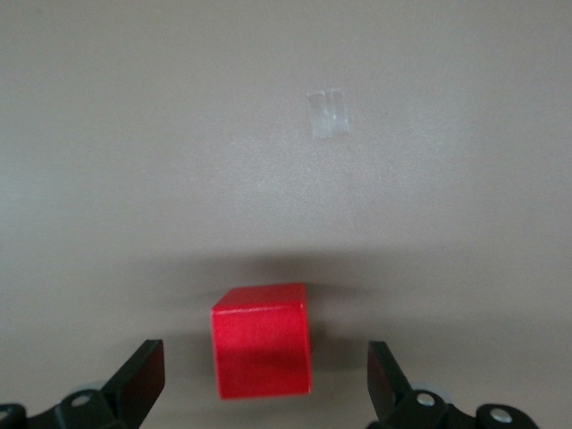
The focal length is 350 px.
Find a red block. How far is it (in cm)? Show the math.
Location: (259, 322)
Edges: (213, 344), (308, 338)
Span in pixels = sqrt((308 - 213)^2 + (344 - 338)^2) = 95 px
True span: about 4.6 cm
Depth = focal length * true span / span in pixels = 350 * 4.6 / 95 = 16.9 cm
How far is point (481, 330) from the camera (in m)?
0.216
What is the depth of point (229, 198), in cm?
22.2
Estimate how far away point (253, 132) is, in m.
0.222
